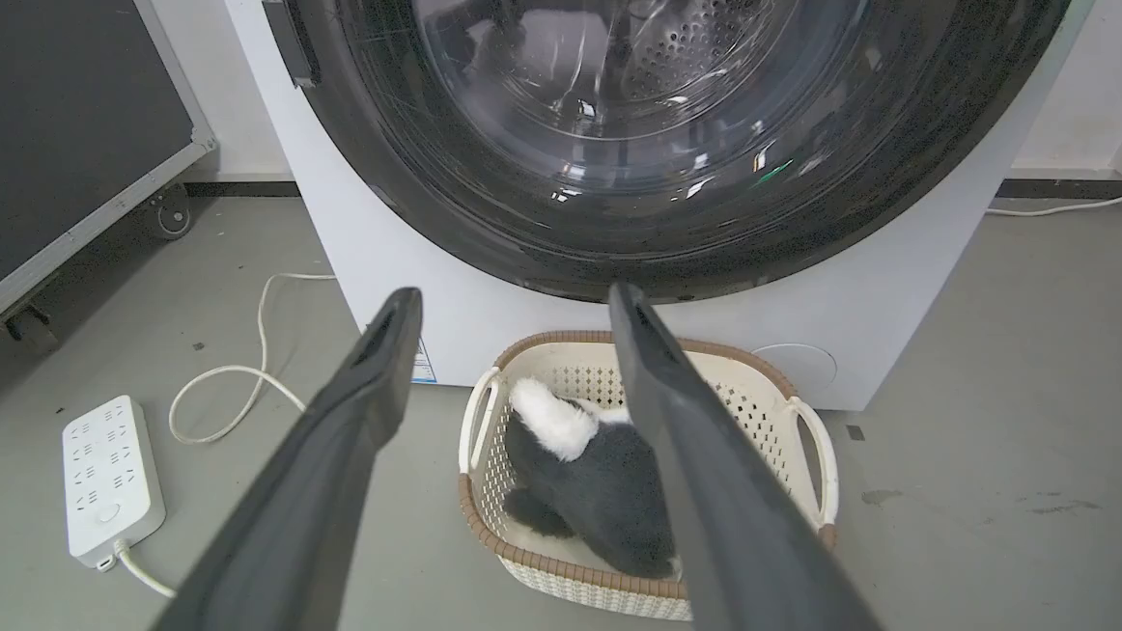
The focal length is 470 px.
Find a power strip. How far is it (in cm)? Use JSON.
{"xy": [114, 499], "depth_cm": 54.8}
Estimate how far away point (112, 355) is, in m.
0.797
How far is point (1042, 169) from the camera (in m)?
0.825
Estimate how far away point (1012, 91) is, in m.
0.265
